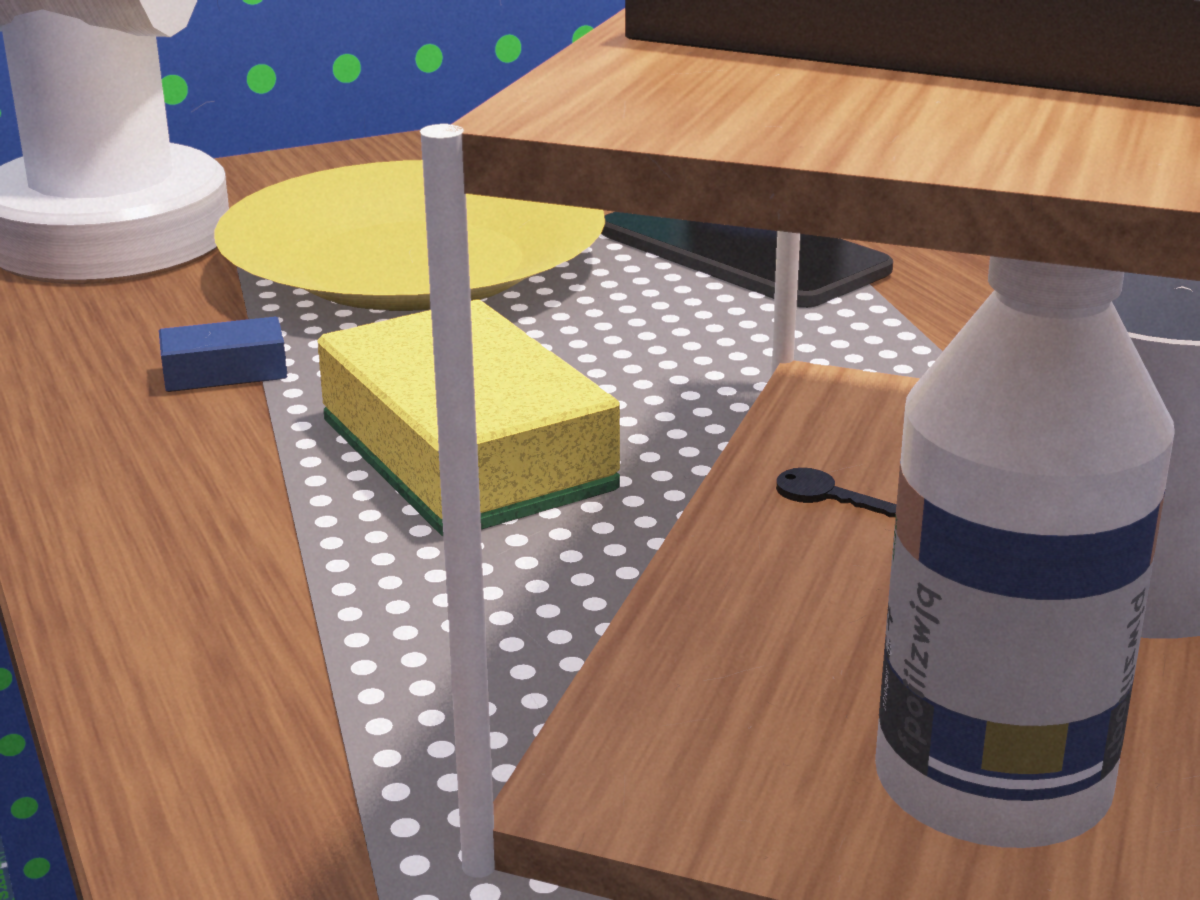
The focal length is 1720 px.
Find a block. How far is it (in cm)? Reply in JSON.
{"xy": [222, 354], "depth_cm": 69.8}
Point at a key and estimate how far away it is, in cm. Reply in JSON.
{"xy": [824, 489], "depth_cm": 59.1}
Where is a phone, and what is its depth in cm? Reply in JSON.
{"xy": [752, 255], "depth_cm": 80.9}
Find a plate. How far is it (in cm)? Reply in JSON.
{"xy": [388, 236], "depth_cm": 84.6}
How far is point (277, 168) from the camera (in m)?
0.958
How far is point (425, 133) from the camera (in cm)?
35.4
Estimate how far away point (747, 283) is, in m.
0.790
